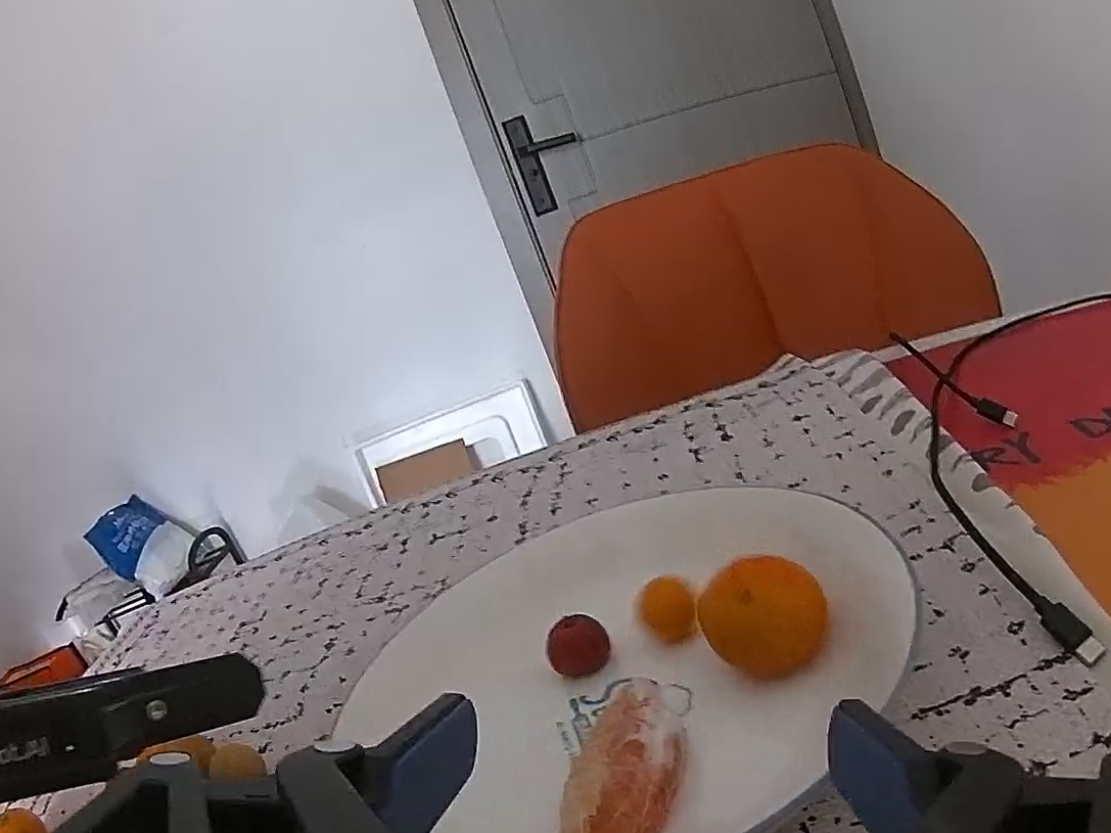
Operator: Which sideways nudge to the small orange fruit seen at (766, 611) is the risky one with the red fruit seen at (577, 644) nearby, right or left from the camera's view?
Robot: left
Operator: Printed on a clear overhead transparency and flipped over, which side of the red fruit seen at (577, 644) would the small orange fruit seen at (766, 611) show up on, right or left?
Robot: left
